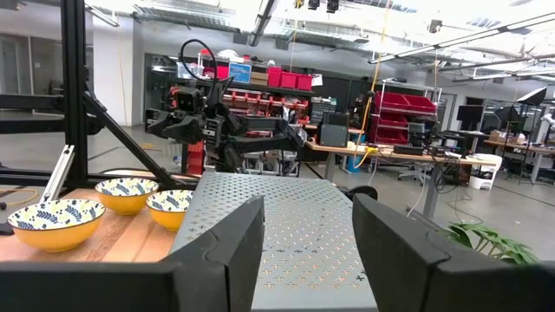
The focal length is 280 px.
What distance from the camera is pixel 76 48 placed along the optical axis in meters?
0.637

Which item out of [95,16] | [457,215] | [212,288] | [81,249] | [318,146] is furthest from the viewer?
[95,16]

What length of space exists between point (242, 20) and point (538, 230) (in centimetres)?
529.2

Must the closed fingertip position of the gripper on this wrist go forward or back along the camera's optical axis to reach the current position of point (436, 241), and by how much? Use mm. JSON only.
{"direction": "back", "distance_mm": 42}

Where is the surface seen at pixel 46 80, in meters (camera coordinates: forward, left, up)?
(4.510, 3.774, 1.256)

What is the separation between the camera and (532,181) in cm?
523.7

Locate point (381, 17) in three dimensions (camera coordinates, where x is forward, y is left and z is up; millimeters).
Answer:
(4894, -1797, 2453)

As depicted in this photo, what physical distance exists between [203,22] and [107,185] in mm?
5324

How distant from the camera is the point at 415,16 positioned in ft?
14.910

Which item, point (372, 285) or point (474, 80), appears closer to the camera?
point (372, 285)

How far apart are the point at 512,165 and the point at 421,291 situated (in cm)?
685.6

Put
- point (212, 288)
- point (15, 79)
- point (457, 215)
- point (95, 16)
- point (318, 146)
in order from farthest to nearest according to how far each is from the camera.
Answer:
1. point (95, 16)
2. point (15, 79)
3. point (457, 215)
4. point (318, 146)
5. point (212, 288)

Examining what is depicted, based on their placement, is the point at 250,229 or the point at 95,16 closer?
the point at 250,229

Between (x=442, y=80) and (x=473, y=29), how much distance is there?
3.651 ft

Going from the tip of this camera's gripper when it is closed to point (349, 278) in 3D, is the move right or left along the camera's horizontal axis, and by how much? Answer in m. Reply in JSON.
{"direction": "right", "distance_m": 0.045}

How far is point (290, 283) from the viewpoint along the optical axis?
207 mm

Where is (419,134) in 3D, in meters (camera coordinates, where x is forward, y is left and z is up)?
(4.332, -2.177, 0.352)

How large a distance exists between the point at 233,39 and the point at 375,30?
2.683m

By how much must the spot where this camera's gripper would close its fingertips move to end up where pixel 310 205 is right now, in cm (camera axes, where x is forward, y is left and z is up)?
(26.5, -3.1, -4.6)

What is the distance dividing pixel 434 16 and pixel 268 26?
282.8 cm

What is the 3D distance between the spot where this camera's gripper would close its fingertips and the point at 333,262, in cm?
15.5

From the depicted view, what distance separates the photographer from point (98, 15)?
5.108 m

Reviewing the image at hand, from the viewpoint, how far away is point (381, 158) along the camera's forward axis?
2.720 metres

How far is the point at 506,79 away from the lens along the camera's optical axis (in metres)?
5.713

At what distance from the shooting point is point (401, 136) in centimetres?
459.9

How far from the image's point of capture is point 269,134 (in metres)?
0.896
